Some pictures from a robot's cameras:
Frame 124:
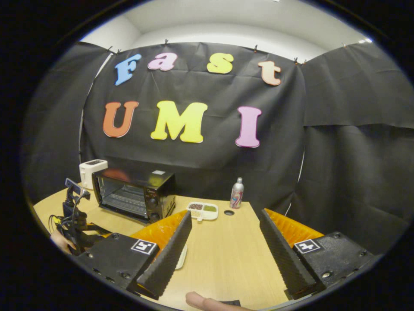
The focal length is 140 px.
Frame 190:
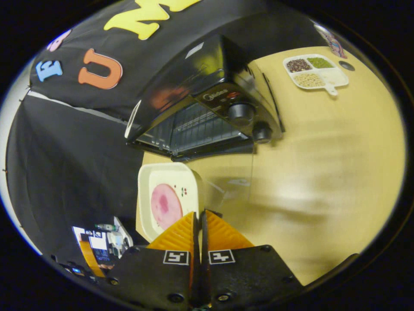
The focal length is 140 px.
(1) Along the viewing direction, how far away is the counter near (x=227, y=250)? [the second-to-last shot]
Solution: 37.3 centimeters.
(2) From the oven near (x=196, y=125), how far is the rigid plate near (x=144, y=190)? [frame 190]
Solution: About 24.2 centimeters.
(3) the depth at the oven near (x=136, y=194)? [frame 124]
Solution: That's 64.7 centimeters.
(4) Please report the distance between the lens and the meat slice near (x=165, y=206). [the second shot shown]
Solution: The meat slice near (x=165, y=206) sits about 19.5 centimeters away.
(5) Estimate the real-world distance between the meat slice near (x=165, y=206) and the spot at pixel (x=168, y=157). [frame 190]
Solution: approx 23.5 centimeters
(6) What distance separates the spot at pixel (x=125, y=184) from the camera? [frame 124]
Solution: Approximately 46.3 centimeters.
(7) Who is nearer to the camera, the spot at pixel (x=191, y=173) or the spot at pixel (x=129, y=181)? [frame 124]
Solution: That would be the spot at pixel (x=129, y=181).
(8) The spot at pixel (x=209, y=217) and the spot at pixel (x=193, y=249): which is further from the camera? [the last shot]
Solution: The spot at pixel (x=209, y=217), by depth.
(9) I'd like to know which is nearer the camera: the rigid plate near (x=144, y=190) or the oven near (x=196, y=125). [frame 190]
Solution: The rigid plate is nearer.
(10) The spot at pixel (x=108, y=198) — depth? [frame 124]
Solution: Approximately 50.8 centimeters.
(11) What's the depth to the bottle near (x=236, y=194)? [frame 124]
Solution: The depth is 70.4 centimeters.
